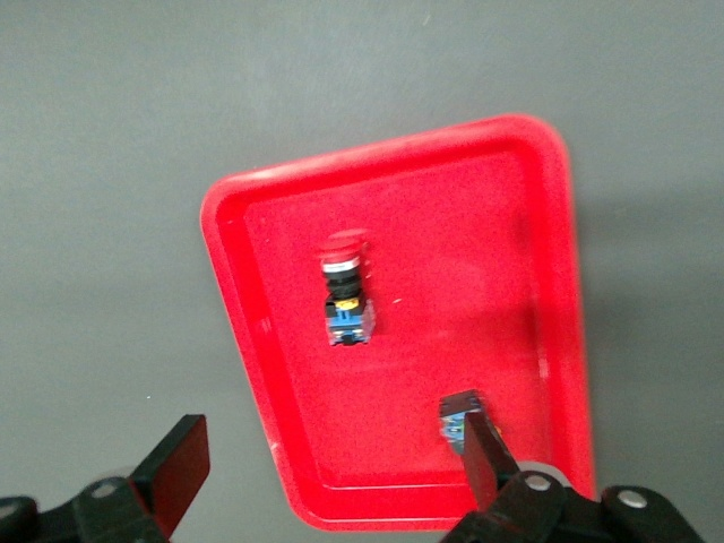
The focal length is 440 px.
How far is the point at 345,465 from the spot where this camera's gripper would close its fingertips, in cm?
27.9

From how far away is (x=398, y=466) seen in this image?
40.6 cm

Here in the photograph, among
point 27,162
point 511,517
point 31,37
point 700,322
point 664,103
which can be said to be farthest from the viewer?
point 27,162

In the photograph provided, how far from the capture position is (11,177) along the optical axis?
38.6 centimetres

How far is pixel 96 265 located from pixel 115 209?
60 millimetres

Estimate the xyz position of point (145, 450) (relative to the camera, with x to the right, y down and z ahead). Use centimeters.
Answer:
(-23.3, 18.4, 45.9)

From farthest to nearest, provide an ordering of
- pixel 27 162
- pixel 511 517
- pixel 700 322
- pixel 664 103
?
pixel 27 162, pixel 700 322, pixel 664 103, pixel 511 517

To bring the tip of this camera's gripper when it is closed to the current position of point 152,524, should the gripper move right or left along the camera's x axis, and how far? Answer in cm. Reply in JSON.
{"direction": "left", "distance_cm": 3.2}

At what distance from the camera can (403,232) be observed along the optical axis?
1.106ft

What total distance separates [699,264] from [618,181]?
3.31 inches

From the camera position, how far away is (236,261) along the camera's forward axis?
35.1 centimetres

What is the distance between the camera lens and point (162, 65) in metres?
0.331

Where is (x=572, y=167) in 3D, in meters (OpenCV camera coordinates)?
(0.144, -0.075, 0.302)

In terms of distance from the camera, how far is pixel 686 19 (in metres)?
0.266

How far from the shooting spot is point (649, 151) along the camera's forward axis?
29.1 centimetres

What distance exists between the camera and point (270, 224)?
354 mm

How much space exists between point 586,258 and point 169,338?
364mm

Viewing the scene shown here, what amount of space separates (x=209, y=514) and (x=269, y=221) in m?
0.338

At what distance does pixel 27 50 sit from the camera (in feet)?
1.140

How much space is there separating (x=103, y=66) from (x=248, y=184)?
15.4 cm

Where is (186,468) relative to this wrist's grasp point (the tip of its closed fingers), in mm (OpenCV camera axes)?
(-44, -4, -32)

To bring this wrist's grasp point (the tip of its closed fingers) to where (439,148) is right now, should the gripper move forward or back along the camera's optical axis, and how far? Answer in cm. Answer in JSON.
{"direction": "forward", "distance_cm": 13.1}

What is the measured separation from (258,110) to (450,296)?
0.205 metres

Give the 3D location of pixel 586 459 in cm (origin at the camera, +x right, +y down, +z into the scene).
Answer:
(17.5, 14.5, 34.3)

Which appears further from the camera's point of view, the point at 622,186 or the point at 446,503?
the point at 446,503

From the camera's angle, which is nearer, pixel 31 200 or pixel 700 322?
pixel 700 322

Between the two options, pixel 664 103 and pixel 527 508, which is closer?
pixel 527 508
